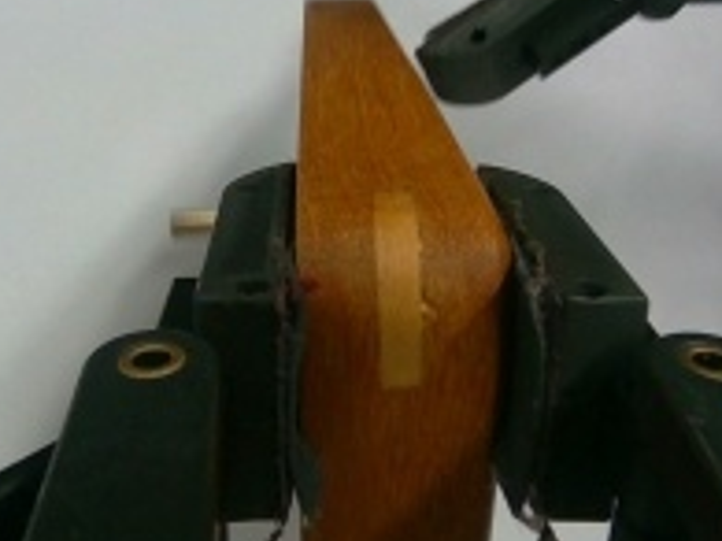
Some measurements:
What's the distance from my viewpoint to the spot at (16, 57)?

About 13.1 in.

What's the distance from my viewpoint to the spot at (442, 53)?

About 6.2 in.

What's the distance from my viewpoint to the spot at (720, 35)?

About 16.8 in.

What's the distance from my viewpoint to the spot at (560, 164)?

About 13.8 in.

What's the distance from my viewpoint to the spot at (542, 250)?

About 3.4 in.

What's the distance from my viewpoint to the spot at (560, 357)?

About 3.0 in.

